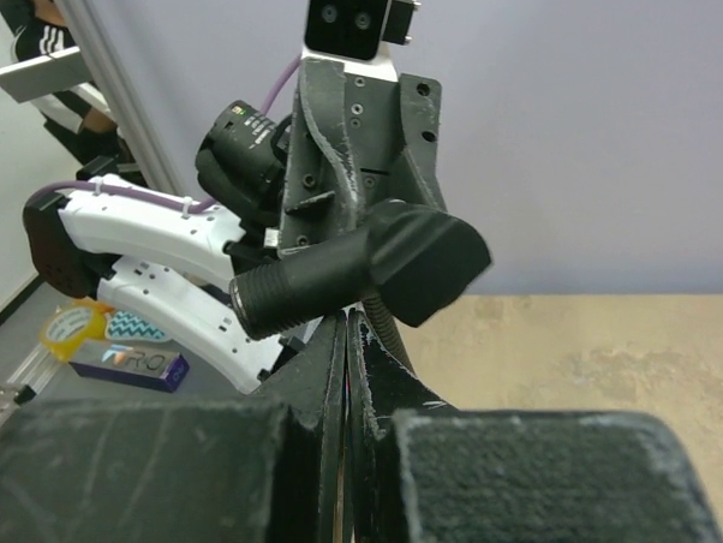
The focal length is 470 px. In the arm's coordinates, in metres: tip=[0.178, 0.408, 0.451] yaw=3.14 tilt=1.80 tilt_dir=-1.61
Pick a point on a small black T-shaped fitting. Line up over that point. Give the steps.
Small black T-shaped fitting: at (353, 273)
Spot straight below the gripper: below the image
Error right in the image ≈ 0.005 m
Error up in the image ≈ -0.004 m
Image right, in the arm's axes = (cos(yaw), sin(yaw)) = (cos(3.14), sin(3.14)) = (-1.000, 0.002)
Image up, in the arm's axes = (-sin(yaw), cos(yaw)) = (-0.002, -1.000)
Move = error right × image right + error up × image up = 0.005 × (-1.000, 0.002) + (-0.004) × (-0.002, -1.000) = (-0.005, 0.004) m
Goal = tip + move = (0.178, 0.408) + (-0.005, 0.004) = (0.173, 0.412) m
Distance to move = √((-0.005)² + 0.004²) = 0.006 m
Lined up already (within 0.02 m)? 0.006 < 0.02, so yes
